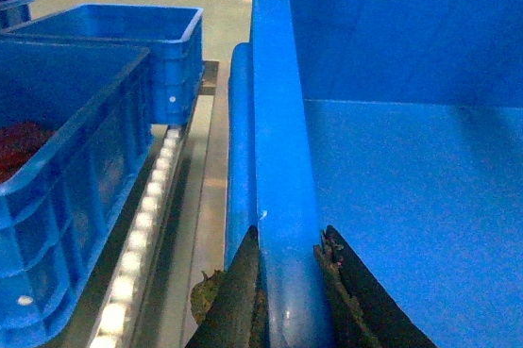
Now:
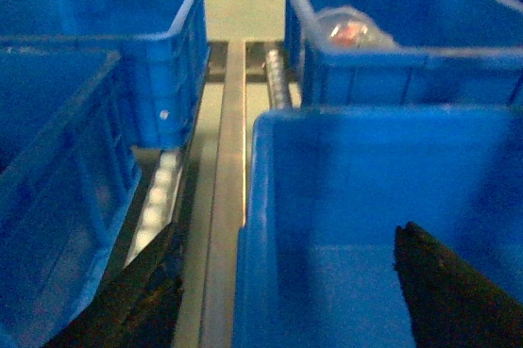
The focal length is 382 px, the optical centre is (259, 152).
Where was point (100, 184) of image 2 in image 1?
[133, 130]
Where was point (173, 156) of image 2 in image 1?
[176, 131]
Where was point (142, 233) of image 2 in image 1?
[155, 171]
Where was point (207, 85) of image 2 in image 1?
[200, 95]
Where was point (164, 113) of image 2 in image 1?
[173, 98]
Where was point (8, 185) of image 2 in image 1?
[101, 97]
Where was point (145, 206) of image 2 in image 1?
[157, 159]
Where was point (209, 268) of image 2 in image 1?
[203, 185]
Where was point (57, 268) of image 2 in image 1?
[111, 166]
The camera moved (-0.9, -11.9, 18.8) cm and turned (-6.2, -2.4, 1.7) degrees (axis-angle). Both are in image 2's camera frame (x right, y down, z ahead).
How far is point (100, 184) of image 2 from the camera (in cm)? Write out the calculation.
Same point in image 1: (133, 130)
Lens distortion: small
With the camera's turn undone = (133, 130) rotated by (6.2, 2.4, -1.7) degrees = (148, 92)
Parallax in y = 92 − 184 = -92 px
Pixels from centre = 92 − 152 = -60 px
Depth = (focal length × move down − pixels from centre × move ahead) ÷ parallax = (382 × (-11.9) − (-60) × 18.8) ÷ (-92) = (-4545.8 − (-1128)) ÷ (-92) = -3417.8 ÷ (-92) = 37.1 cm
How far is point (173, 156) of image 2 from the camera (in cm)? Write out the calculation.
Same point in image 1: (176, 131)
Lens distortion: small
With the camera's turn undone = (176, 131) rotated by (6.2, 2.4, -1.7) degrees = (191, 92)
Parallax in y = 92 − 156 = -64 px
Pixels from centre = 92 − 152 = -60 px
Depth = (focal length × move down − pixels from centre × move ahead) ÷ parallax = (382 × (-11.9) − (-60) × 18.8) ÷ (-64) = (-4545.8 − (-1128)) ÷ (-64) = -3417.8 ÷ (-64) = 53.4 cm
